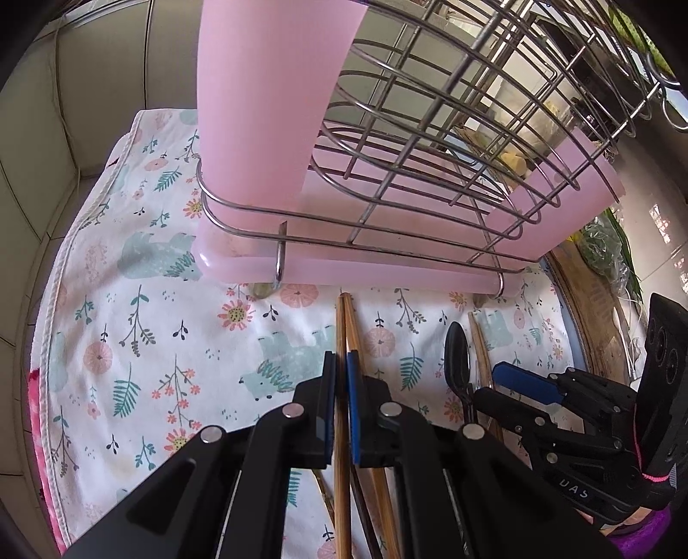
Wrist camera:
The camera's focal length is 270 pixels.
Operator: Next, the distance between the surface at <505, 115> and the cloth at pixel <142, 327>. (in centimeters)
Robot: 54.8 cm.
Operator: Next, the distance between the surface at <283, 417> and the surface at <361, 517>. (in centimeters)
Robot: 9.5 cm.
Operator: Next, the distance between the surface at <353, 290> and the surface at <536, 441>. (in centimeters)
Robot: 15.2 cm.
Operator: Next, the distance between the surface at <324, 195> and the surface at <543, 416>. (in centimeters)
Robot: 19.6 cm.
Operator: Give me the range from the camera to the cloth at pixel <142, 327>. (in centimeters)
Robot: 12.2 cm.
Operator: Are the camera and the surface at <361, 517> separated by more than 20 cm? Answer yes or no.
Robot: No.
Operator: Estimate depth: the surface at <324, 195>. (in centimeters)
Robot: 16.5 cm.
